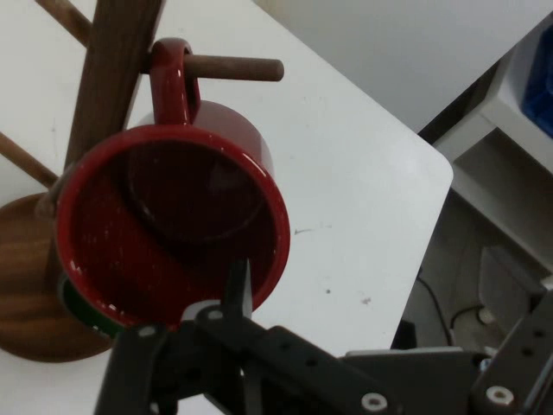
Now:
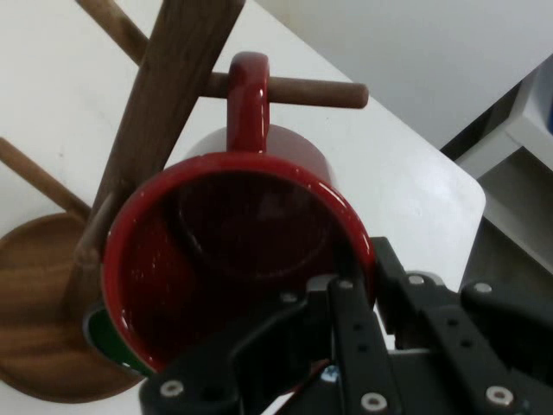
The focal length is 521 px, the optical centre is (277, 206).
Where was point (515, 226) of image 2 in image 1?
[495, 204]
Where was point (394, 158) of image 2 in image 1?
[364, 137]
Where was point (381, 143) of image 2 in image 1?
[352, 123]
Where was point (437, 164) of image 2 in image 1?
[407, 141]
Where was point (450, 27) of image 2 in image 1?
[423, 10]
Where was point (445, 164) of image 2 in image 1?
[415, 142]
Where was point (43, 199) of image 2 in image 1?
[27, 180]
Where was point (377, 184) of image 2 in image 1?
[347, 162]
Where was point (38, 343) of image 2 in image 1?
[26, 309]
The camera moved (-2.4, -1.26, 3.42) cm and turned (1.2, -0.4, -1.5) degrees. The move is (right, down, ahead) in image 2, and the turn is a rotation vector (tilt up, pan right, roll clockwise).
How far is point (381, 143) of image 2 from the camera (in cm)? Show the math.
In image 1: (352, 123)
Lens distortion: small
With the camera's turn undone = (352, 123) rotated by (-1.2, 0.4, 1.5) degrees = (357, 136)
Shift in x = 357 - 381 = -24 px
Pixels from centre = 357 - 277 = 80 px
Depth = (focal length × move right - pixels from centre × move ahead) / shift = (521 × (-2.4) - 80 × 3.42) / (-24) = (-1250.4 - 273.6) / (-24) = -1524 / (-24) = 63.5 cm
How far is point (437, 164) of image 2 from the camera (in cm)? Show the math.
In image 1: (407, 141)
Lens distortion: small
With the camera's turn undone = (407, 141) rotated by (-1.2, 0.4, 1.5) degrees = (412, 155)
Shift in x = 412 - 437 = -25 px
Pixels from centre = 412 - 277 = 135 px
Depth = (focal length × move right - pixels from centre × move ahead) / shift = (521 × (-2.4) - 135 × 3.42) / (-25) = (-1250.4 - 461.7) / (-25) = -1712.1 / (-25) = 68.5 cm
